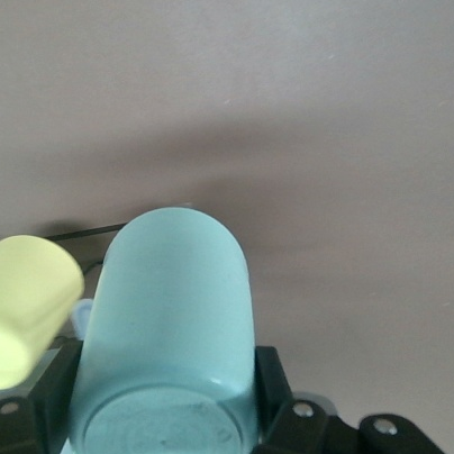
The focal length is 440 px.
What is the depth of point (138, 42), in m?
0.353
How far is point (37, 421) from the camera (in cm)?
11.9
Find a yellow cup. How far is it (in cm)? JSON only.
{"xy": [19, 299], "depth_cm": 28.1}
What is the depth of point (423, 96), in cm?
34.9
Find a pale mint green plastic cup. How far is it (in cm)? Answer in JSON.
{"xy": [164, 403], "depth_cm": 12.7}
